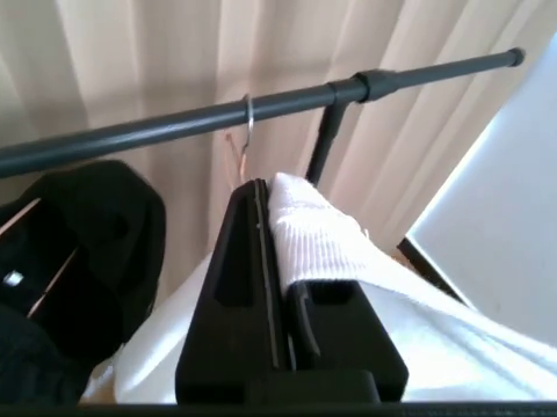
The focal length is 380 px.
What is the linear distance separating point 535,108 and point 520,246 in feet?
1.50

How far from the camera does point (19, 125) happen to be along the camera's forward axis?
1.734ft

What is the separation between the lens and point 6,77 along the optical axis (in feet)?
1.59

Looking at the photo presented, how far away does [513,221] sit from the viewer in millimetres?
1367

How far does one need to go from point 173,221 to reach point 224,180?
0.610ft

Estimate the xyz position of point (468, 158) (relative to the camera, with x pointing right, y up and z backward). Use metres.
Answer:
(0.671, 0.181, -1.437)

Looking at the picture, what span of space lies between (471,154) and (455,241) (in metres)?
0.36

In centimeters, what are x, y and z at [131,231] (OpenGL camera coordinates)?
(-22.2, -3.4, -55.9)

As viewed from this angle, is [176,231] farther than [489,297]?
No

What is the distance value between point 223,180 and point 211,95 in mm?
225

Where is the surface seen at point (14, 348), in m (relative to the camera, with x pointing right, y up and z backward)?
(-0.253, -0.135, -0.341)

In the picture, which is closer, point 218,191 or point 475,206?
point 218,191

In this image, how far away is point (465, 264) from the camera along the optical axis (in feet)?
5.18

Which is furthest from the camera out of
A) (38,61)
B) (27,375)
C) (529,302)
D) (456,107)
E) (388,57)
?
(529,302)

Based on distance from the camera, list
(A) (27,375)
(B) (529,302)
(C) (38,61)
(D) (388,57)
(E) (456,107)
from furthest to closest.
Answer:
(B) (529,302)
(E) (456,107)
(D) (388,57)
(C) (38,61)
(A) (27,375)

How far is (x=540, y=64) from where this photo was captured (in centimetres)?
115.9

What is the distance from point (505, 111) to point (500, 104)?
36 mm

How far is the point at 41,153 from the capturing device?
0.28 metres

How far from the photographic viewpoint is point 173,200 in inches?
33.59

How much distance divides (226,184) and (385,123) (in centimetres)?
46.2

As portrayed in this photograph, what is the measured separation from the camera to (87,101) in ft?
1.76

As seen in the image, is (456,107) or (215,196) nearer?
(215,196)

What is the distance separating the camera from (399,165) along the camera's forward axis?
1.25 metres
